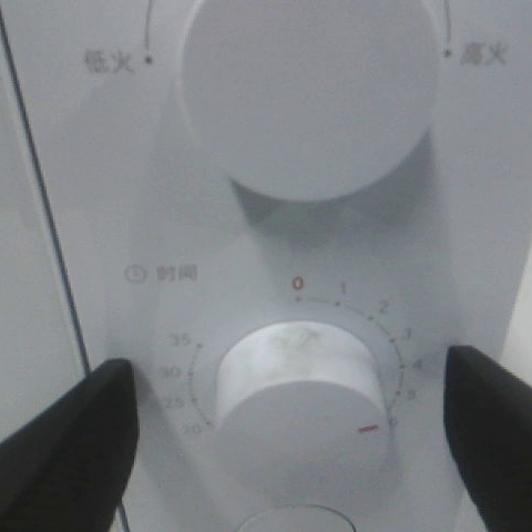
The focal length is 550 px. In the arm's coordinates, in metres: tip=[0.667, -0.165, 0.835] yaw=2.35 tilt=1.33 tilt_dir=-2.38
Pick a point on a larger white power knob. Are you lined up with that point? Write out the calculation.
Larger white power knob: pixel (310, 89)
Where the gripper would land if it went straight down: (306, 433)
Error right in the image ≈ -0.007 m
Error up in the image ≈ 0.001 m
Image right, in the arm's axes = (cos(yaw), sin(yaw)) = (cos(2.35), sin(2.35)) = (-0.703, 0.711)
Image up, in the arm's axes = (-sin(yaw), cos(yaw)) = (-0.711, -0.703)
Move = error right × image right + error up × image up = -0.007 × (-0.703, 0.711) + 0.001 × (-0.711, -0.703) = (0.004, -0.006) m
New position = tip + move = (0.667, -0.165) + (0.004, -0.006) = (0.671, -0.171) m
Distance to move = √(0.004² + (-0.006)²) = 0.007 m
Lined up (within 0.02 m)? 0.007 < 0.02, so yes
